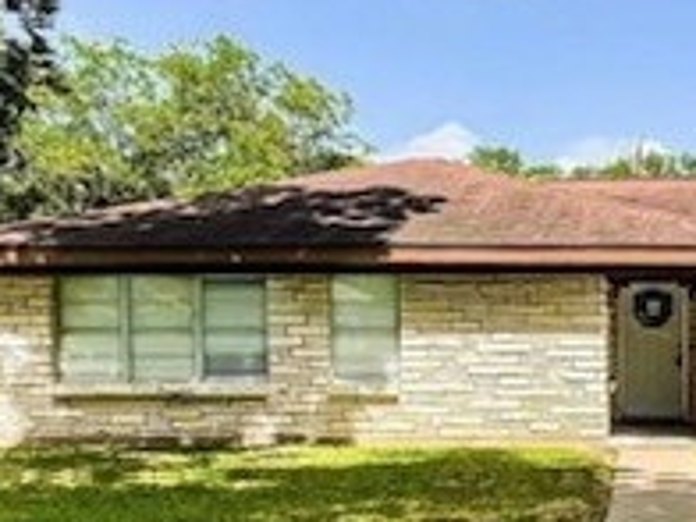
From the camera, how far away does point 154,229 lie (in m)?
15.5

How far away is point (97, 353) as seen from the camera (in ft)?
51.4

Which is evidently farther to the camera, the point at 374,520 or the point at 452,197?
the point at 452,197

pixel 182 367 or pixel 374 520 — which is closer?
pixel 374 520

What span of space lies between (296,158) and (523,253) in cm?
2940

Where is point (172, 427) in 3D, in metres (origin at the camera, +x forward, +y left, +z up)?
(15.43, 2.05, -2.05)

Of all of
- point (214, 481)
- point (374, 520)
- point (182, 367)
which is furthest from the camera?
point (182, 367)

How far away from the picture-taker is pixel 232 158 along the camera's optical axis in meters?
40.5

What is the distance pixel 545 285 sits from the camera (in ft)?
46.3

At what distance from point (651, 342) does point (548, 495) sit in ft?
22.0

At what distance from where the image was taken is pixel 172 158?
40.1 metres

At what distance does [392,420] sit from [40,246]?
465 cm

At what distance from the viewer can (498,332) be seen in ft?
47.1

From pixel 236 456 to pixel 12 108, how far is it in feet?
29.8

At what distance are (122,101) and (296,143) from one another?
615cm

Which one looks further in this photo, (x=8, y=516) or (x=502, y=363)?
(x=502, y=363)

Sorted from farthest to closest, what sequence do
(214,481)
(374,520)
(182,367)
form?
(182,367) > (214,481) > (374,520)

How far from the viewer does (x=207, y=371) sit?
15.4 meters

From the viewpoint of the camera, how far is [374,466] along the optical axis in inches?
503

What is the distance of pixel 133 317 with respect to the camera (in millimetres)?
15533

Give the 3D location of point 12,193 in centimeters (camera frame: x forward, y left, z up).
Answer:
(2357, 595, 128)

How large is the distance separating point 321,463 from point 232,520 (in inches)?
126

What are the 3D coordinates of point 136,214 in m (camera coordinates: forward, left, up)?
(16.56, 2.67, 0.63)
